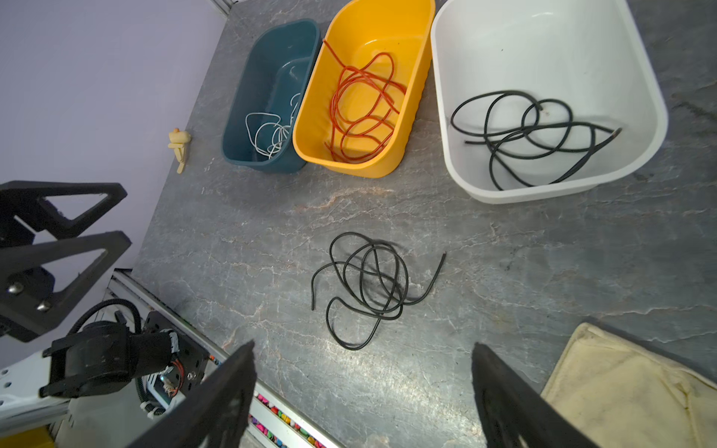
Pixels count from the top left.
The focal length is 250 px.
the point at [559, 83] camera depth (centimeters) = 28.4
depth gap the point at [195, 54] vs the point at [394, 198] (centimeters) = 33.6
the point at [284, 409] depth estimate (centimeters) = 34.6
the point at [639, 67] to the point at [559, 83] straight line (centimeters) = 8.4
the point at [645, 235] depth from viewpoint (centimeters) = 22.8
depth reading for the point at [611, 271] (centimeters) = 23.2
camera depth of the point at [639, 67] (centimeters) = 20.5
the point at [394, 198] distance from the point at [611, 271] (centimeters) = 22.9
